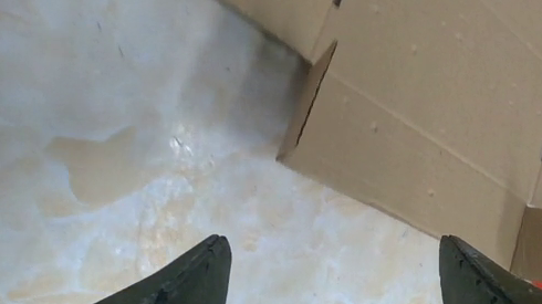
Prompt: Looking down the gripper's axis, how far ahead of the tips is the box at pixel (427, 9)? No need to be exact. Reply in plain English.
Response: Moving straight along its axis, the tool tip reaches the level of the box at pixel (427, 9) after 16 centimetres.

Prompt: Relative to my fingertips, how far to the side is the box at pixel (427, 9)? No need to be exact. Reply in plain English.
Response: The lateral shift required before the jaws line up with the box at pixel (427, 9) is 5 centimetres right.

